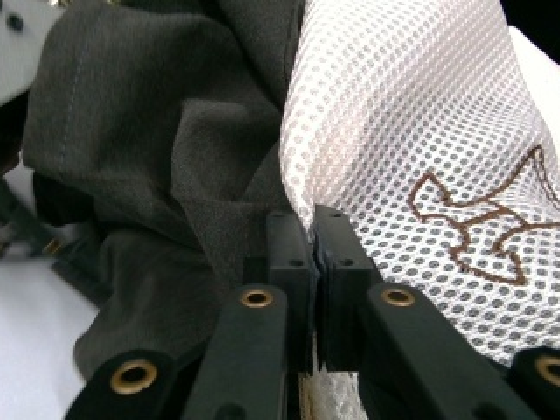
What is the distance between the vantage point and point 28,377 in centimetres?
18.4

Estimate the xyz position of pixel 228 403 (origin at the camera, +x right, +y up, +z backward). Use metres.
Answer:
(-0.007, -0.025, -0.049)

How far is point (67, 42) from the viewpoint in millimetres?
134

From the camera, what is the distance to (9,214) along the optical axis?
0.158 meters

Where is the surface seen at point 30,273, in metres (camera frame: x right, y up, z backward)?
(-0.142, -0.036, -0.212)

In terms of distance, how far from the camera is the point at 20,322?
197 millimetres

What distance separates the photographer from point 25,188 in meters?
0.238

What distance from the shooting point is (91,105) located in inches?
5.39

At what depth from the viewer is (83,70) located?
0.135 metres

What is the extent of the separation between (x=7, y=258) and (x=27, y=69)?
0.146 meters

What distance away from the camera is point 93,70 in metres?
0.136

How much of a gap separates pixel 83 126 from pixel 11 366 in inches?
5.28

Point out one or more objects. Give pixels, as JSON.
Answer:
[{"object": "mesh bag", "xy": [443, 132]}, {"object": "dark garment", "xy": [161, 132]}]
